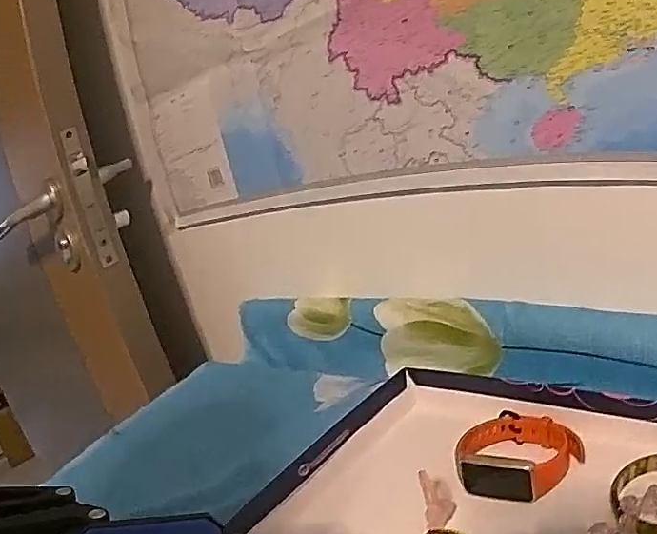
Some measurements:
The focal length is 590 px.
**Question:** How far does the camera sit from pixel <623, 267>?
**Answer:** 36.4 cm

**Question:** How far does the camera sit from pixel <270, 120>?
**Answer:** 55.5 cm

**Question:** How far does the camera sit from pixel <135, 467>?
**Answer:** 45.2 cm

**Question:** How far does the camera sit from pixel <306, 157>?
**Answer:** 53.9 cm

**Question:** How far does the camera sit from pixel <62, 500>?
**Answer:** 20.4 cm

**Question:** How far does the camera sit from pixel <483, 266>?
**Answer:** 44.6 cm

